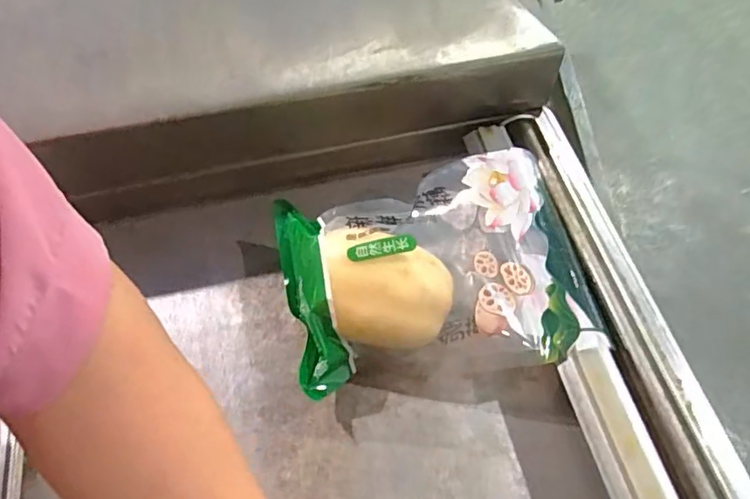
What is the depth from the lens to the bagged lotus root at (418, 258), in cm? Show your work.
Opposite edges: (285, 296), (570, 250)
Physical size parallel to the image plane ≈ 24.3 cm
Size in pixels = √((570 − 285)² + (296 − 250)²) = 289 px
Focal length ≈ 580 px
Depth = focal length × physical size ÷ size in pixels = 580 × 24.3 ÷ 289 = 48.8 cm
